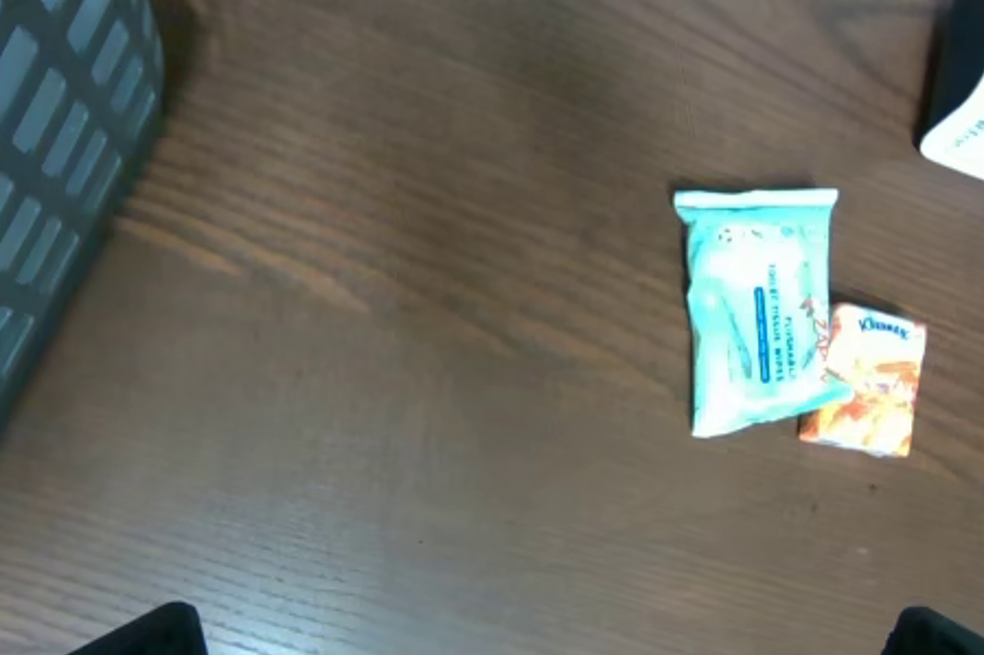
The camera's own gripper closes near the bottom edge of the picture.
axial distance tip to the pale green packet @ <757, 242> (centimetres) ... 29.5
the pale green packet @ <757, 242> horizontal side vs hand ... right
